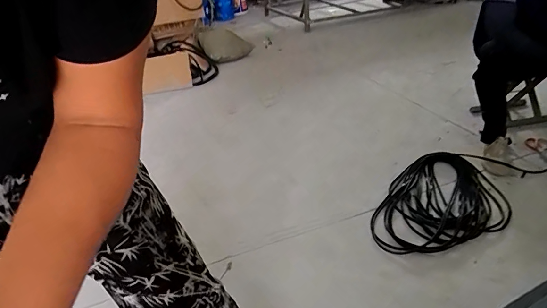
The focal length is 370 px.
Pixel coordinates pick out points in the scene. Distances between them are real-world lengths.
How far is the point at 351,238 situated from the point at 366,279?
195mm

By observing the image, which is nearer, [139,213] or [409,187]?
[139,213]

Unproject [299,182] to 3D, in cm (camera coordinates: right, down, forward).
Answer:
(13.0, 14.2, 186.0)

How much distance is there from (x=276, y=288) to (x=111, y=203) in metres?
1.065

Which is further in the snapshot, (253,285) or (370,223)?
(370,223)

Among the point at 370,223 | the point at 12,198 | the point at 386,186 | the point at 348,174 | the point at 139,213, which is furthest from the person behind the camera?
the point at 348,174

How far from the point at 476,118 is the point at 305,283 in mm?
1221

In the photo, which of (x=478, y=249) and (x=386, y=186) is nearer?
(x=478, y=249)

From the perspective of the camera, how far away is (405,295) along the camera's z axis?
1.124 meters

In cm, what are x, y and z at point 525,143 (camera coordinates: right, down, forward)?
(109.3, -4.6, 162.4)

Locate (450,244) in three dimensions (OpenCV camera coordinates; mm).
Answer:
(596, 304, 1259)

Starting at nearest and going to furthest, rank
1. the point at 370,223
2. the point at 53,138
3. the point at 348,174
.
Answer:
the point at 53,138 < the point at 370,223 < the point at 348,174

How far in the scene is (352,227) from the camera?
144.8 cm

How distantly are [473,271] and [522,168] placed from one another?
64.5cm

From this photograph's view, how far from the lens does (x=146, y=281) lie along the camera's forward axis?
55.2cm

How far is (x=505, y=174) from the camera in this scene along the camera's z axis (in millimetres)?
1486

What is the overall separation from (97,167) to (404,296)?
1.066 m

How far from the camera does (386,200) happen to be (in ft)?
4.929

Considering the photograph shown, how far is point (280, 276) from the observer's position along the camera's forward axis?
4.268 ft

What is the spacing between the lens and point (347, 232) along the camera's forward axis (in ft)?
4.696

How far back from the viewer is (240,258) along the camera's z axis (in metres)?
1.352

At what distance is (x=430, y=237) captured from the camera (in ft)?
4.262

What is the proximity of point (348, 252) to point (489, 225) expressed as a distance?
19.48 inches
